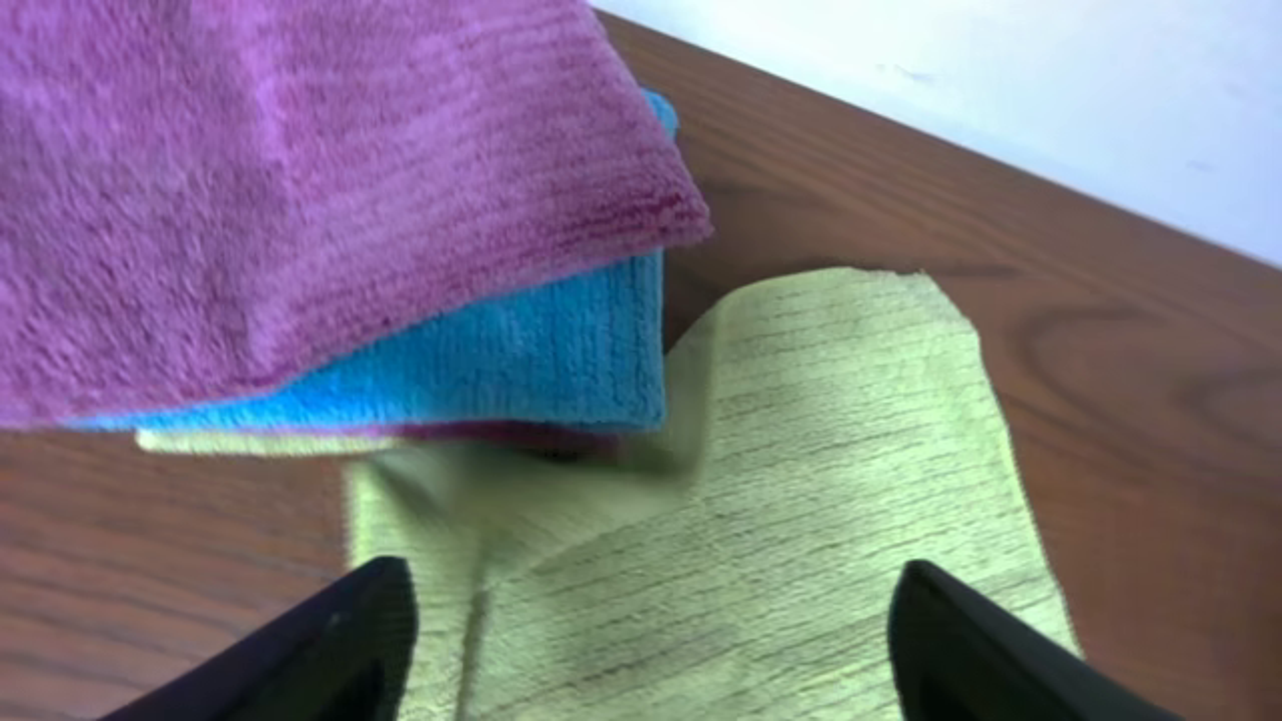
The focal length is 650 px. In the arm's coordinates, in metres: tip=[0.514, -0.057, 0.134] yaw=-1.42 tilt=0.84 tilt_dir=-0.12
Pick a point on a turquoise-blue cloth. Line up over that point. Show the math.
Turquoise-blue cloth: pixel (545, 357)
Spot straight below the gripper: (525, 591)
Offset right in the image ≈ -0.007 m (as if seen from straight overhead; perspective puts the point's pixel right of the landing spot)
Offset up in the image ≈ 0.058 m
Image right, in the arm's axes = (cos(yaw), sin(yaw)) = (cos(-1.42), sin(-1.42)) = (0.150, -0.989)
Image up, in the arm's axes = (-sin(yaw), cos(yaw)) = (0.989, 0.150)
Move = offset right * image right + offset up * image up = -0.007 * (0.150, -0.989) + 0.058 * (0.989, 0.150) = (0.056, 0.016) m
Target = tip + move = (0.514, -0.057) + (0.056, 0.016) = (0.570, -0.041) m
Distance to move = sqrt(0.056^2 + 0.016^2) = 0.058 m
Lined up already (within 0.02 m)? 0.058 >= 0.02, so no
